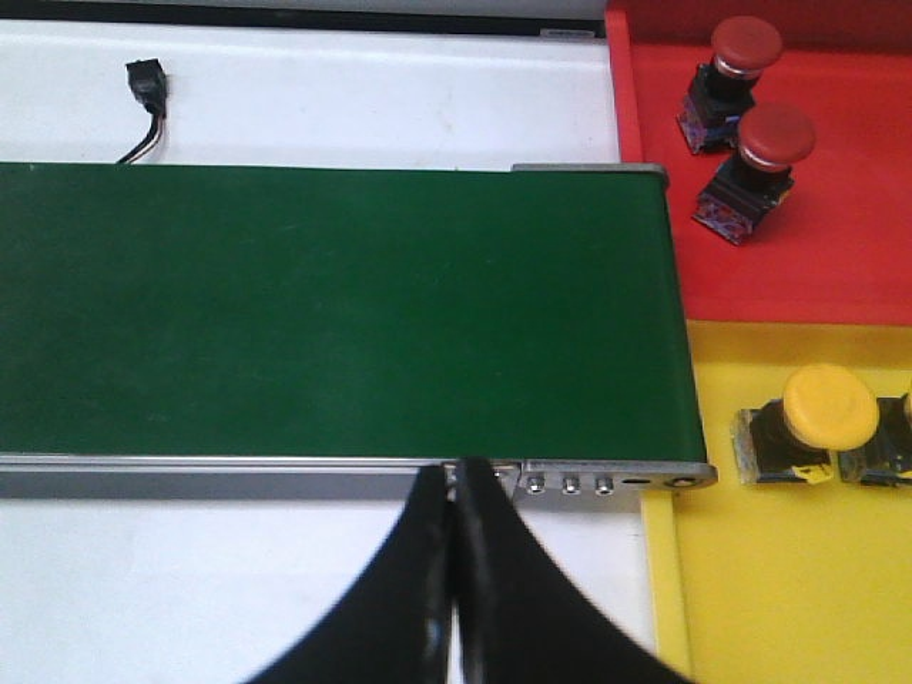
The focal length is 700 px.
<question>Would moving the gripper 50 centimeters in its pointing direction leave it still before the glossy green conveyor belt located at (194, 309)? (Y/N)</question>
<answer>N</answer>
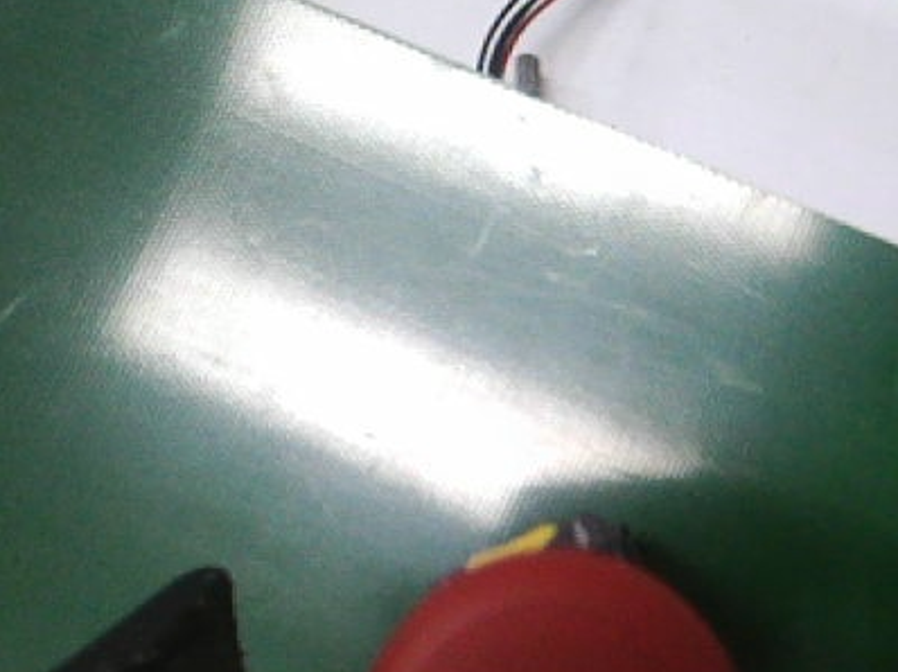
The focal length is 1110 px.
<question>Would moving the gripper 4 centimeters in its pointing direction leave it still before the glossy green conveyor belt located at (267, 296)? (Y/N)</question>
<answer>Y</answer>
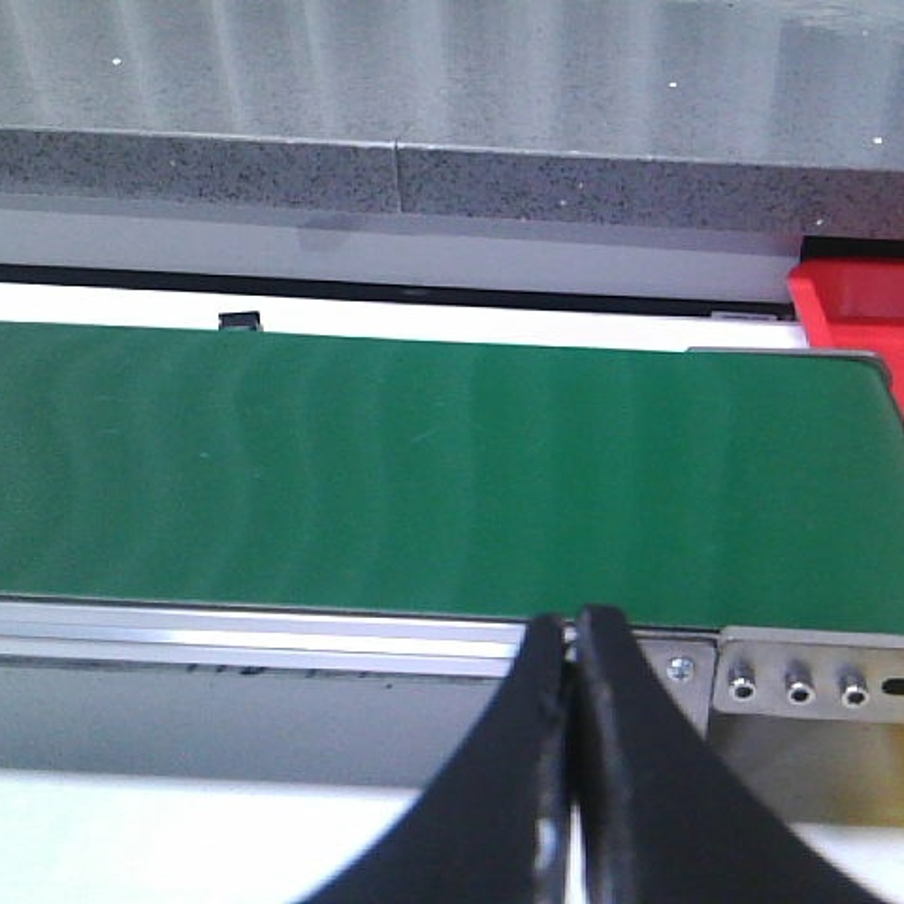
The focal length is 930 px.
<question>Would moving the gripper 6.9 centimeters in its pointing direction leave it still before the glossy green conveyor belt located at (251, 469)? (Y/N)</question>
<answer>Y</answer>
